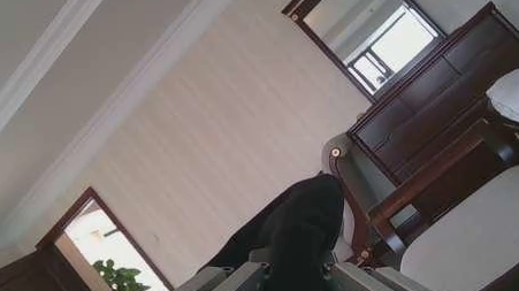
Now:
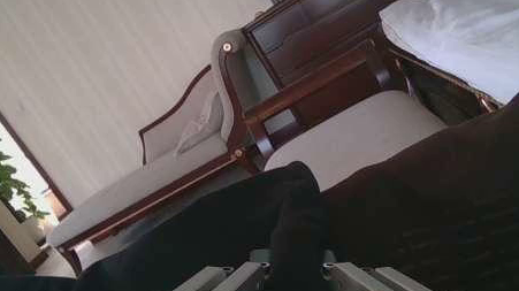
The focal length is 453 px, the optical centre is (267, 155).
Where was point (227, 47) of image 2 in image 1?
[335, 153]
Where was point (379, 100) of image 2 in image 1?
[507, 178]
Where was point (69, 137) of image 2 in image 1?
[200, 261]
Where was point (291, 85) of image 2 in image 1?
[410, 178]
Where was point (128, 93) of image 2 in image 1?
[248, 212]
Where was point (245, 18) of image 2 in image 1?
[348, 122]
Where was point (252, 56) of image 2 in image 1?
[361, 157]
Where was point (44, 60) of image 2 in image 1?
[172, 193]
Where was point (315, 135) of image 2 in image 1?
[447, 224]
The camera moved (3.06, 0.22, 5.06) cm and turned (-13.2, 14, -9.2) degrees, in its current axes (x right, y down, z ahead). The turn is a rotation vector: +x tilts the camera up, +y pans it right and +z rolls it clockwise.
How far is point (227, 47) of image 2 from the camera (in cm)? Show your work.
In image 1: (335, 153)
Lens distortion: small
With the camera's turn undone = (335, 153) rotated by (13.2, -14, 9.2) degrees = (232, 49)
Shift in x = 232 - 227 = 5 px, too small to triangulate
Depth by eye ≈ 260.5 cm
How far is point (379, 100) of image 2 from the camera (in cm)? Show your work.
In image 1: (507, 178)
Lens distortion: small
With the camera's turn undone = (507, 178) rotated by (13.2, -14, 9.2) degrees = (382, 102)
Shift in x = 382 - 379 = 3 px, too small to triangulate
Depth by eye ≈ 129.8 cm
